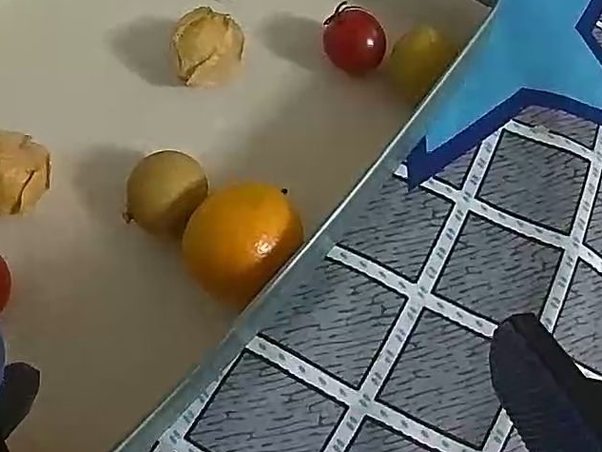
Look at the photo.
Would rotating the camera to the left push the blue star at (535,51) further from the centre of view?
yes

Suppose the blue star gets flicked horizontally so it leaves the picture as soon as possible. Does it go right or left?
right

If the robot collected items in top-down order as shown in the photo, which of the orange at (245,227) or the red fruit at (351,34) would be collected later?
the orange

A tight bounding box around the red fruit at (351,34) must grow to also include the orange at (245,227). Which side edge has to be pushed outward, the right or left one?
left

